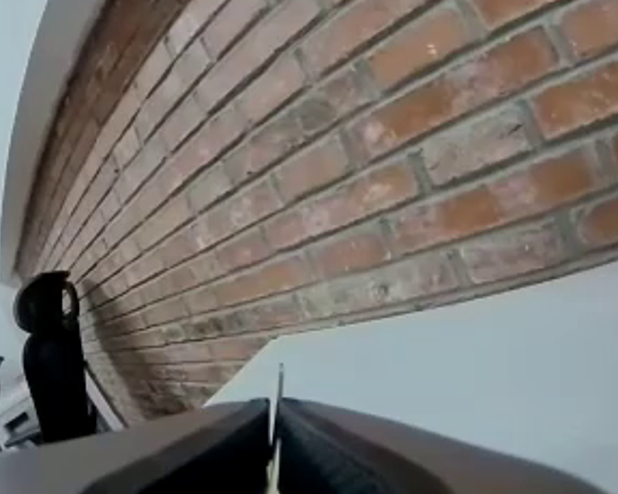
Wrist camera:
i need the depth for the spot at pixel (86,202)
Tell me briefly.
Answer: Estimated at 78.6 cm.
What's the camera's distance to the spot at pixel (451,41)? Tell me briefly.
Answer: 28.3 cm from the camera.
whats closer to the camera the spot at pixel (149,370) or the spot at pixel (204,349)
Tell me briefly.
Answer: The spot at pixel (204,349), I think.
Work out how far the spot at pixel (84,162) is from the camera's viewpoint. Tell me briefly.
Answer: 71.4 cm from the camera.
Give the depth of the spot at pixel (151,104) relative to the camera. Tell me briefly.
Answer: It's 51.7 cm away.
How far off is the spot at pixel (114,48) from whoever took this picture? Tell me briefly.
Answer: Around 51.2 cm.
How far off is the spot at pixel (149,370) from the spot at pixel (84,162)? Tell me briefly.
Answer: That's roughly 68.4 cm.
